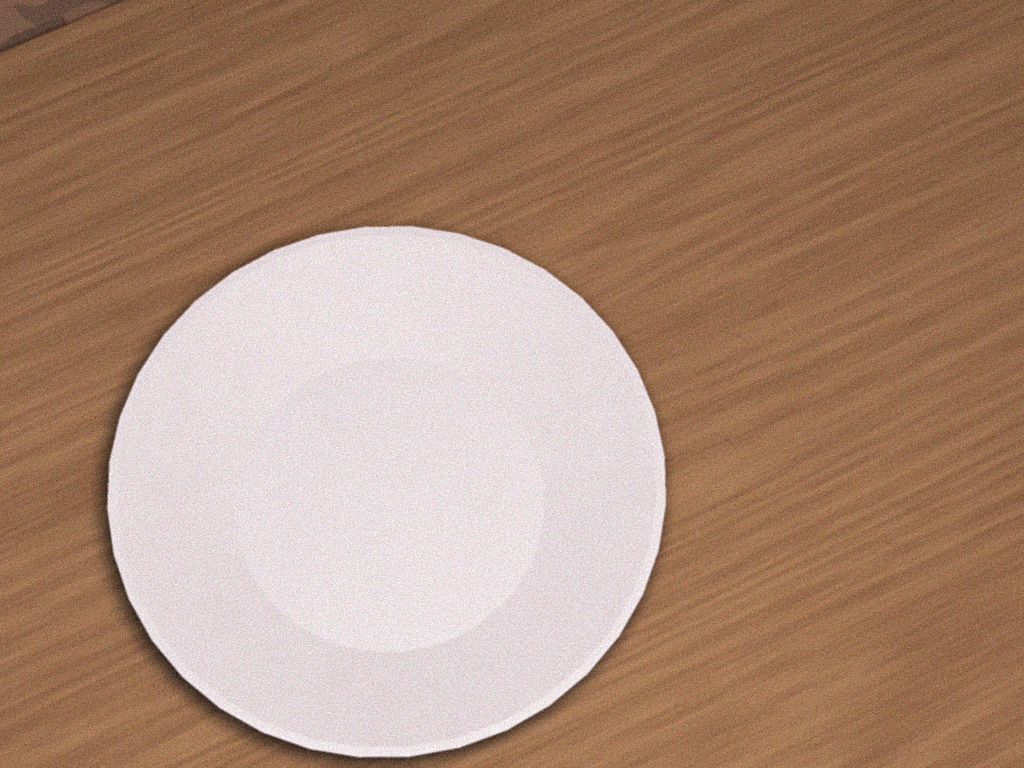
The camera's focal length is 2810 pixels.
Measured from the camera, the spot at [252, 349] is 36.1 inches away.
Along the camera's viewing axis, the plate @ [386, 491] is 35.8 inches out.
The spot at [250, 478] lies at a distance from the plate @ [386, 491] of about 1.7 inches.
